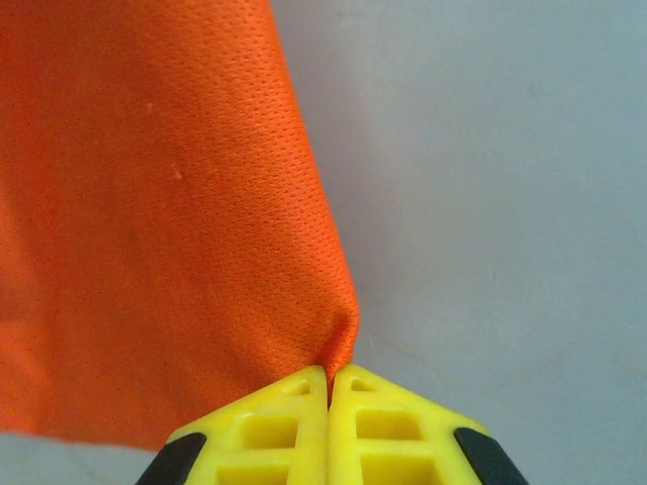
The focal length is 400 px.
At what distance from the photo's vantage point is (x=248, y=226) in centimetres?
10.8

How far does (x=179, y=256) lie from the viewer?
12.2 cm

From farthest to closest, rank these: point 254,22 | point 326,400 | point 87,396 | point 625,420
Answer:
point 87,396 → point 625,420 → point 254,22 → point 326,400

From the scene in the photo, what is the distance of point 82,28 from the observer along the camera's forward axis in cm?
10.9

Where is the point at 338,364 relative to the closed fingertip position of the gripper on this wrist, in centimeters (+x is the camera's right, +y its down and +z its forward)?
(0.2, -0.3, 1.2)

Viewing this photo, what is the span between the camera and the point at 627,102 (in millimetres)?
93

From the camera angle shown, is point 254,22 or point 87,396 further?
point 87,396

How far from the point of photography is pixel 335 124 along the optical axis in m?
0.11

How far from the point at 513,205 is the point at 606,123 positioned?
0.03 metres

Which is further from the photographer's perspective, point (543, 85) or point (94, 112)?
point (94, 112)

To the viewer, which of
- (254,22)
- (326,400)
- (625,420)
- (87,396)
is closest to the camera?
(326,400)

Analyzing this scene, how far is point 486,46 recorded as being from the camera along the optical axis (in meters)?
0.10

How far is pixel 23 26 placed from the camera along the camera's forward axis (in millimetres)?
116

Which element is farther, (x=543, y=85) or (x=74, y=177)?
(x=74, y=177)

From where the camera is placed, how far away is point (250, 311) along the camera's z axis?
116 millimetres

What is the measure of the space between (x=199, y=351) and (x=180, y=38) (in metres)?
0.09

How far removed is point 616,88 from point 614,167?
0.061 ft

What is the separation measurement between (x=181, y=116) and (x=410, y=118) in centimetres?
6.1

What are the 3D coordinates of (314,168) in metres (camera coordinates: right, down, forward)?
(-0.002, -0.020, 0.107)

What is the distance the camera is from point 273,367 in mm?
117

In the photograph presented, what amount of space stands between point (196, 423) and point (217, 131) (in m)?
0.07

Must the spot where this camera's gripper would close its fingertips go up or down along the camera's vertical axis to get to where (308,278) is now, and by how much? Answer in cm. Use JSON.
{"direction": "up", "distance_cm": 2.5}

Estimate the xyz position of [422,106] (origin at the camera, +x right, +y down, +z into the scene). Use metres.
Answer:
(0.026, -0.036, 0.106)

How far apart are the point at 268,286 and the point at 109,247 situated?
6.3 centimetres

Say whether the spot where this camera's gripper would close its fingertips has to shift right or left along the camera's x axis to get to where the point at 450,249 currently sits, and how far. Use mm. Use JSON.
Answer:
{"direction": "right", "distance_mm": 35}

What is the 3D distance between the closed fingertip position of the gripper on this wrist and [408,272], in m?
0.04

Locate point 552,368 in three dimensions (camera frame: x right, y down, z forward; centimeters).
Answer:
(6.8, 3.8, 11.8)
